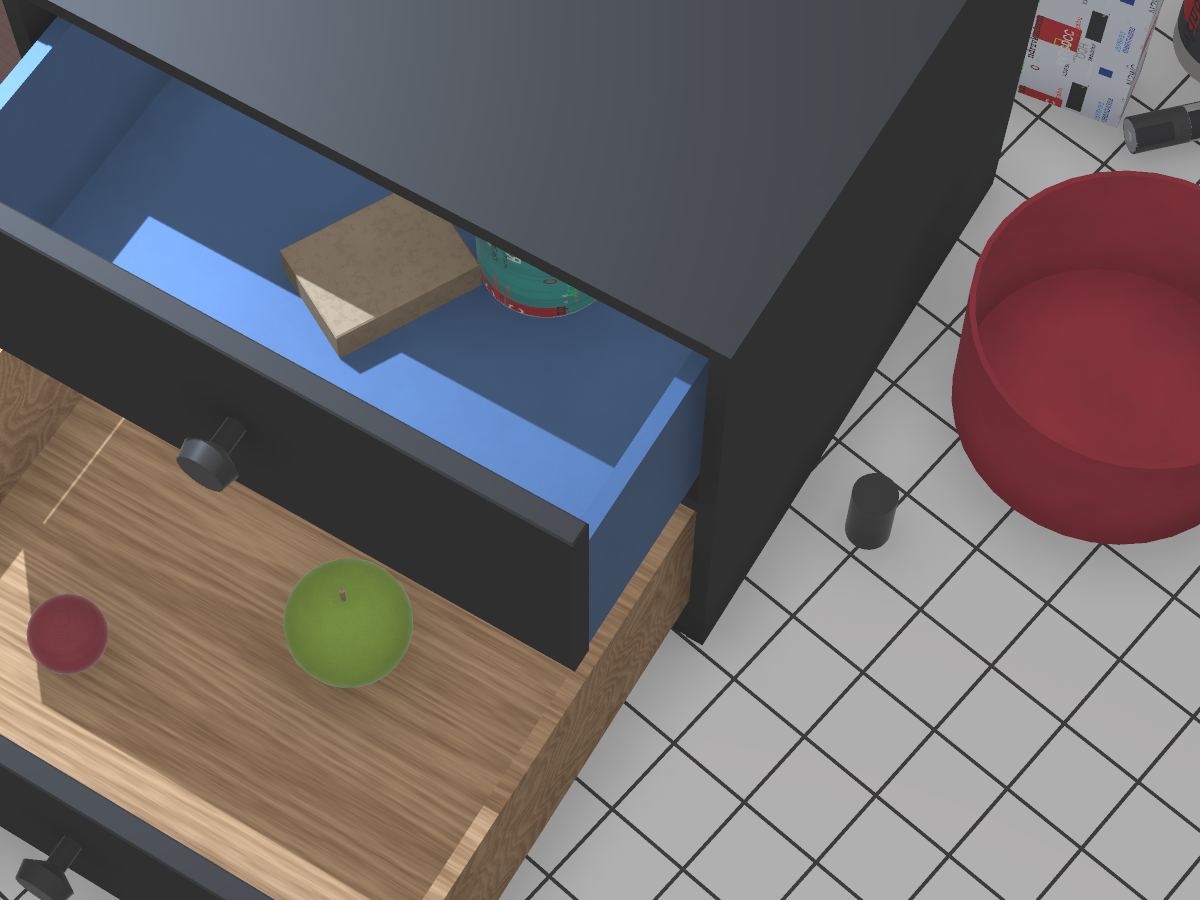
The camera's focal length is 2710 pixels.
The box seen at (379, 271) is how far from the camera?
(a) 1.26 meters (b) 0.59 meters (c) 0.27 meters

a

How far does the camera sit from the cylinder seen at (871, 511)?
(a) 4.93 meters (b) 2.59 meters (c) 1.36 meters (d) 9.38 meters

c

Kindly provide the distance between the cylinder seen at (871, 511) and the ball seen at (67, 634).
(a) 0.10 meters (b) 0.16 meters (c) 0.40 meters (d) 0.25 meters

c

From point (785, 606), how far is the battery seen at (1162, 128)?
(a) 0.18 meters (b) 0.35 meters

b

